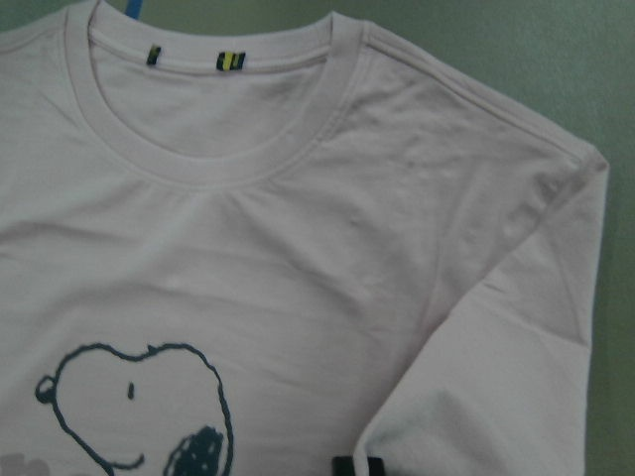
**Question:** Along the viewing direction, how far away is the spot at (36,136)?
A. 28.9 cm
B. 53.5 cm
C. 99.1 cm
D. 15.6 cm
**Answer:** A

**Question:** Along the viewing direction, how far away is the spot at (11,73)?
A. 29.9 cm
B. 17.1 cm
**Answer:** A

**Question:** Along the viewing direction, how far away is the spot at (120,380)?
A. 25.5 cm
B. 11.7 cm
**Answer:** A

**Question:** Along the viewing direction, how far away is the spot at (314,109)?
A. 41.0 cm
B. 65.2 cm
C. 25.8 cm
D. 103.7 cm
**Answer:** C

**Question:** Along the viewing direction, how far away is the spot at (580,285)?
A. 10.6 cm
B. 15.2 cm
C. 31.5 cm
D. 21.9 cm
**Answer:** D

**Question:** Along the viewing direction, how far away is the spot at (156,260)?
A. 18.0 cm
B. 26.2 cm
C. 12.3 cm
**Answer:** B

